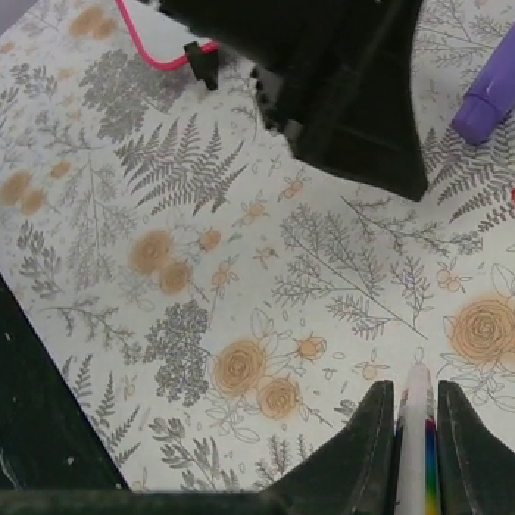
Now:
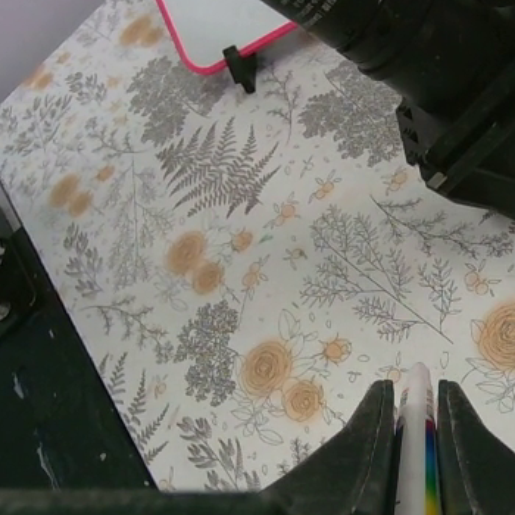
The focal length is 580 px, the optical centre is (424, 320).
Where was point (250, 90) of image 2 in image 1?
[213, 87]
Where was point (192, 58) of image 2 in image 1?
[150, 52]
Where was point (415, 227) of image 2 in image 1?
[386, 226]
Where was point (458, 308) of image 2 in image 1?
[431, 305]
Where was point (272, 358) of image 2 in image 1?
[246, 357]
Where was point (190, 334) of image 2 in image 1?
[159, 335]
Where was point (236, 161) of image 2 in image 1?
[200, 158]
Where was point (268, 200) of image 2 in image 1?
[235, 199]
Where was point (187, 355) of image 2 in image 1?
[157, 355]
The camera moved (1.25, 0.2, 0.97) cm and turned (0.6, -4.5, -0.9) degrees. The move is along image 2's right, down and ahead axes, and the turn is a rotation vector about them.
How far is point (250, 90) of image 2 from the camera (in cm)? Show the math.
Same point in image 1: (213, 87)
Lens distortion: small
Without the rotation = (213, 87) rotated by (-0.6, 4.5, 0.9) degrees = (267, 97)
Shift in x = 267 - 250 = 17 px
Pixels from centre = 267 - 424 = -157 px
Depth = (focal length * move right - pixels from centre * move ahead) / shift = (580 * 1.25 - (-157) * 0.97) / 17 = (725 - (-152.29)) / 17 = 877.29 / 17 = 51.6 cm
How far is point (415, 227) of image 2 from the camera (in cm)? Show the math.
Same point in image 1: (386, 226)
Lens distortion: small
Without the rotation = (386, 226) rotated by (-0.6, 4.5, 0.9) degrees = (433, 232)
Shift in x = 433 - 415 = 18 px
Pixels from centre = 433 - 424 = 9 px
Depth = (focal length * move right - pixels from centre * move ahead) / shift = (580 * 1.25 - 9 * 0.97) / 18 = (725 - 8.73) / 18 = 716.27 / 18 = 39.8 cm
